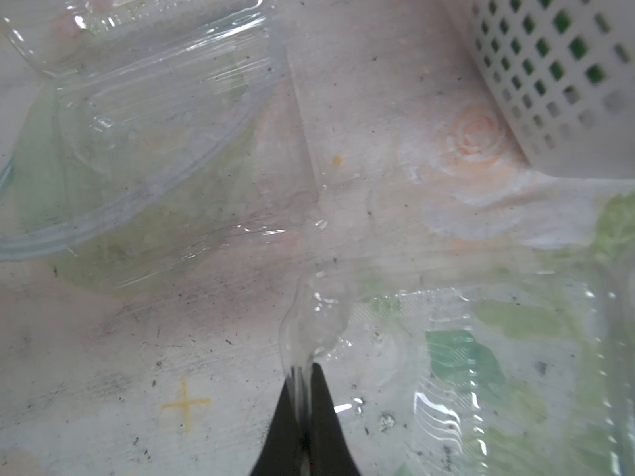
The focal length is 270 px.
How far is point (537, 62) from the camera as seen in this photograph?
0.116m

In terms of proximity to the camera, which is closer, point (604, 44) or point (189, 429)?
point (604, 44)

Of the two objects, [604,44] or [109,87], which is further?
[109,87]

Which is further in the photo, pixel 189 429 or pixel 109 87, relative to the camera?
pixel 109 87

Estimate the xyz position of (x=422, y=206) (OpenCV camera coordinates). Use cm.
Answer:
(6.4, -1.8, 16.6)

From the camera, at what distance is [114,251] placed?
187mm

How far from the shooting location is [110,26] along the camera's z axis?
0.198 metres

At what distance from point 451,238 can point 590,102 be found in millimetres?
81

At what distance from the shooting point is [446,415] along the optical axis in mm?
159

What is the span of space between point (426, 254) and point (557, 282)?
71mm

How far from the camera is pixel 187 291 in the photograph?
0.590ft

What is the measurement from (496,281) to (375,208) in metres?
0.080

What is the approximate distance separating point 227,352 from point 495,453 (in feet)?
0.540

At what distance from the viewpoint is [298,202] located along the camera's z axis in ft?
0.573

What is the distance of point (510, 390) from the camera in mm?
156

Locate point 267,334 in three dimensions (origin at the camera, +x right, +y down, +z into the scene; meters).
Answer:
(-0.033, 0.058, 0.172)

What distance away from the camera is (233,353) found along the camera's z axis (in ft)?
0.571

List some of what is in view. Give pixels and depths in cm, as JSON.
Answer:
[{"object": "open container", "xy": [316, 317], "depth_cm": 17.0}]
